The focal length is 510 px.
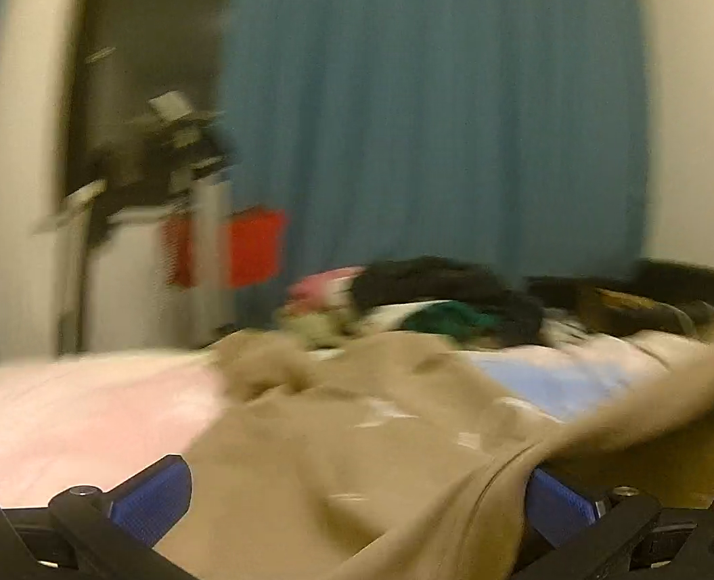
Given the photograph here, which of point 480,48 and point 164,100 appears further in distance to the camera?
point 480,48

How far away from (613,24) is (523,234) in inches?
40.92

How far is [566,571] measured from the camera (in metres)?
0.063

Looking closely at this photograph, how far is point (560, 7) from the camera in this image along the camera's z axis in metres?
1.680

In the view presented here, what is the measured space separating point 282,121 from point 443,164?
1.864 ft

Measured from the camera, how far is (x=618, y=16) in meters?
1.715

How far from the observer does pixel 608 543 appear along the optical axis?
6.9 centimetres

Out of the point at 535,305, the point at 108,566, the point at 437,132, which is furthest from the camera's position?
the point at 437,132

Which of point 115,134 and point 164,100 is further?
point 115,134

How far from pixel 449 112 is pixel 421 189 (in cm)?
30.1

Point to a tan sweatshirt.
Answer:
(350, 444)

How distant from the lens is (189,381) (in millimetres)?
549

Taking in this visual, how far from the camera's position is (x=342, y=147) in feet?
5.442

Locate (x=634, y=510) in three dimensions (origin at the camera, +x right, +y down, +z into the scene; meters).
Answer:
(0.053, 0.041, 0.079)

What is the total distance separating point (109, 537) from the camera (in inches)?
2.83

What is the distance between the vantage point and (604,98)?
5.766 feet

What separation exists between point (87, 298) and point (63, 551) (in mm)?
1216

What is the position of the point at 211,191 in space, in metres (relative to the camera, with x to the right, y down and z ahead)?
(-0.342, -0.238, 1.150)
